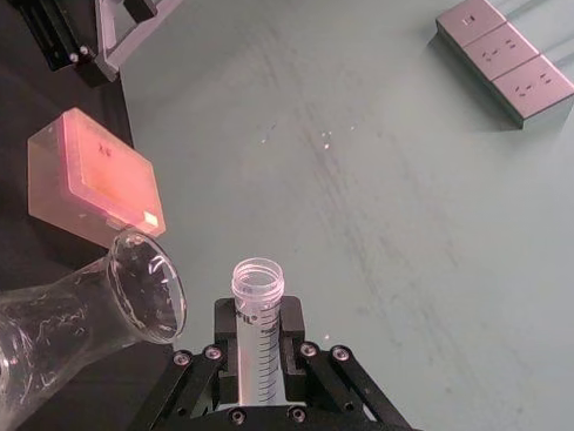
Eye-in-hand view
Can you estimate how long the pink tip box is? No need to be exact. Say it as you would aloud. fourteen centimetres
